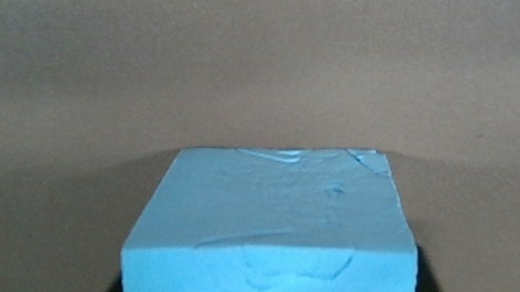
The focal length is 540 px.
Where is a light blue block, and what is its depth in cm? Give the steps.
Pixel: (271, 259)
Endpoints: (123, 276), (415, 276)
Size in pixels = 415 - 123 = 292 px
True size ~ 6.0 cm
Depth = focal length * true size / size in pixels = 540 * 6.0 / 292 = 11.1 cm
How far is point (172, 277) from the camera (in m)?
0.109
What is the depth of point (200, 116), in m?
0.160
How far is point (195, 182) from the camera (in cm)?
13.9
